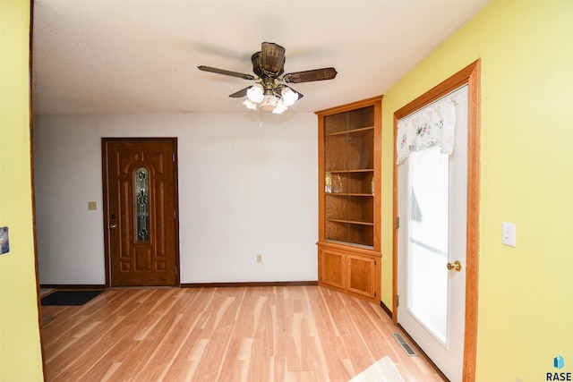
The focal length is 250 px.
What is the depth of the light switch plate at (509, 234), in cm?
128.7
